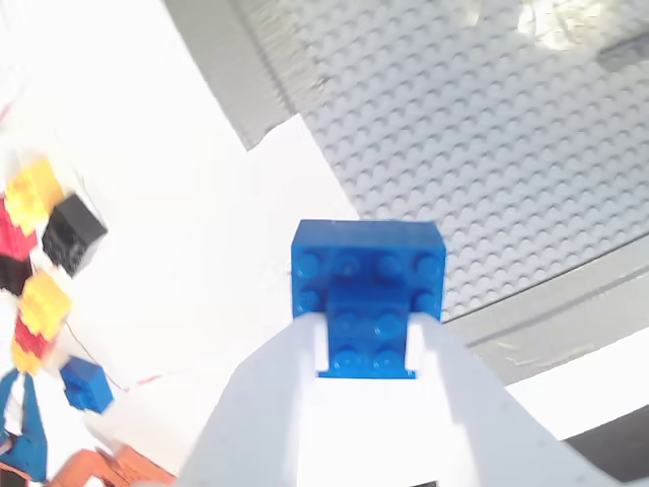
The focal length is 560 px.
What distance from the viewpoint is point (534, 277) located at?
0.759 ft

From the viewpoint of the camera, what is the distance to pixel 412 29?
0.201 m

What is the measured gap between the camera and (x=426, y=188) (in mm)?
229

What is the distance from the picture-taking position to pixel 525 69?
0.644ft

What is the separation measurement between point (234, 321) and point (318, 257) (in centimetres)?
18.7

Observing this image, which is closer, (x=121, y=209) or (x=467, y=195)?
(x=467, y=195)

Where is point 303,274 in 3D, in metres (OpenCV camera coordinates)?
(-0.011, 0.011, 0.119)

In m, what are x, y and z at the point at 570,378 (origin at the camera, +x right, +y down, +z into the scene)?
(0.107, 0.078, 0.247)

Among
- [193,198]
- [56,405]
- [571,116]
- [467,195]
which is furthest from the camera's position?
[56,405]

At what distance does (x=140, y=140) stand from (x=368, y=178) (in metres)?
0.117

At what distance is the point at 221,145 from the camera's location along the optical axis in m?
0.248

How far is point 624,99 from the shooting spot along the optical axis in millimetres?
188

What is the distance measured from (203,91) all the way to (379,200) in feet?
0.306

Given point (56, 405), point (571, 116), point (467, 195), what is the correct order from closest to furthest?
1. point (571, 116)
2. point (467, 195)
3. point (56, 405)

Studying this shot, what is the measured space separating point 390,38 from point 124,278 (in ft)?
0.683

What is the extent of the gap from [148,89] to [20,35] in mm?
111

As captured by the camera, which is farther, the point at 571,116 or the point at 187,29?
the point at 187,29

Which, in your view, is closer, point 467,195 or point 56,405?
point 467,195

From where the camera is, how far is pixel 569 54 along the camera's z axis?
188 millimetres

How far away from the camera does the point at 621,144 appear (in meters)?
0.196

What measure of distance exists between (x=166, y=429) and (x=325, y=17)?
11.95 inches

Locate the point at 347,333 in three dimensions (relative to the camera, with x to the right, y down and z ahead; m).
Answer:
(-0.002, 0.023, 0.114)

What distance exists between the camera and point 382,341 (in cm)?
11.7
